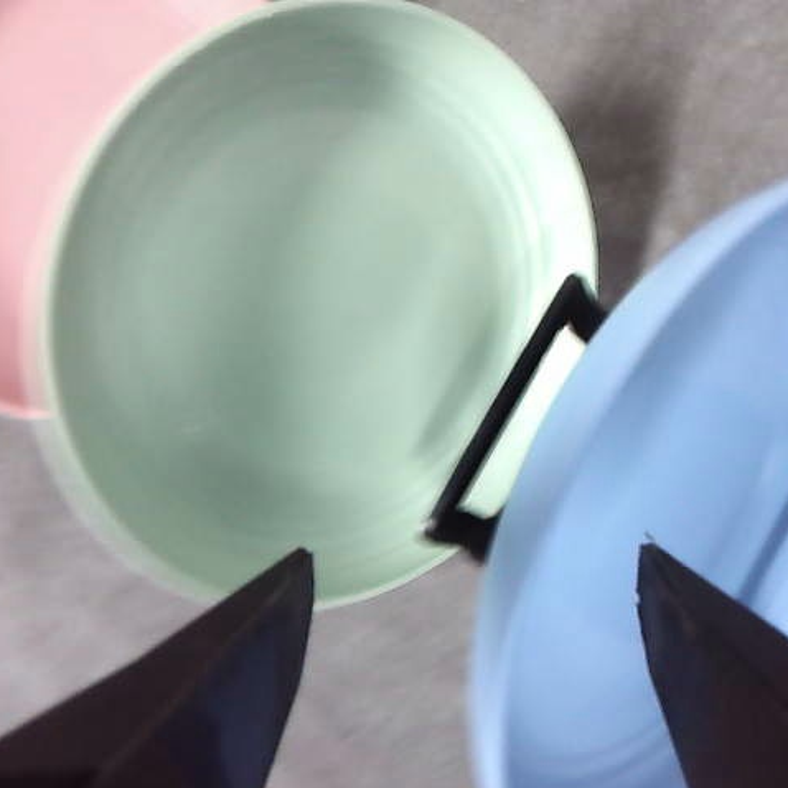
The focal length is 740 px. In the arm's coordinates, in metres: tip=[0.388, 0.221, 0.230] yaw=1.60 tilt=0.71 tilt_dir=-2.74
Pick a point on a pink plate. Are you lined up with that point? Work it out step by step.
Pink plate: at (32, 73)
Spot straight below the gripper: (506, 576)
Offset right in the image ≈ -0.219 m
Offset up in the image ≈ 0.206 m
Image right, in the arm's axes = (cos(yaw), sin(yaw)) = (cos(1.60), sin(1.60)) = (-0.029, 1.000)
Image up, in the arm's axes = (-sin(yaw), cos(yaw)) = (-1.000, -0.029)
Move = offset right · image right + offset up · image up = -0.219 · (-0.029, 1.000) + 0.206 · (-1.000, -0.029) = (-0.200, -0.225) m
Goal = tip + move = (0.388, 0.221) + (-0.200, -0.225) = (0.188, -0.004) m
Length of the move = √((-0.200)² + (-0.225)²) = 0.301 m
Lined up (within 0.02 m)? 0.301 ≥ 0.02, so no
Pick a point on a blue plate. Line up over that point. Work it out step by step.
Blue plate: at (739, 421)
Spot straight below the gripper: (506, 576)
Offset right in the image ≈ 0.049 m
Offset up in the image ≈ 0.050 m
Image right, in the arm's axes = (cos(yaw), sin(yaw)) = (cos(1.60), sin(1.60)) = (-0.029, 1.000)
Image up, in the arm's axes = (-sin(yaw), cos(yaw)) = (-1.000, -0.029)
Move = offset right · image right + offset up · image up = 0.049 · (-0.029, 1.000) + 0.050 · (-1.000, -0.029) = (-0.051, 0.048) m
Goal = tip + move = (0.388, 0.221) + (-0.051, 0.048) = (0.337, 0.269) m
Length of the move = √((-0.051)² + 0.048²) = 0.070 m
Lined up before moving (within 0.02 m)? 0.070 ≥ 0.02, so no
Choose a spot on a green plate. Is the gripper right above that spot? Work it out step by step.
Green plate: at (323, 226)
Spot straight below the gripper: (506, 576)
Offset right in the image ≈ -0.079 m
Offset up in the image ≈ 0.116 m
Image right, in the arm's axes = (cos(yaw), sin(yaw)) = (cos(1.60), sin(1.60)) = (-0.029, 1.000)
Image up, in the arm's axes = (-sin(yaw), cos(yaw)) = (-1.000, -0.029)
Move = offset right · image right + offset up · image up = -0.079 · (-0.029, 1.000) + 0.116 · (-1.000, -0.029) = (-0.114, -0.082) m
Goal = tip + move = (0.388, 0.221) + (-0.114, -0.082) = (0.274, 0.139) m
Length of the move = √((-0.114)² + (-0.082)²) = 0.140 m
Lined up (within 0.02 m)? 0.140 ≥ 0.02, so no
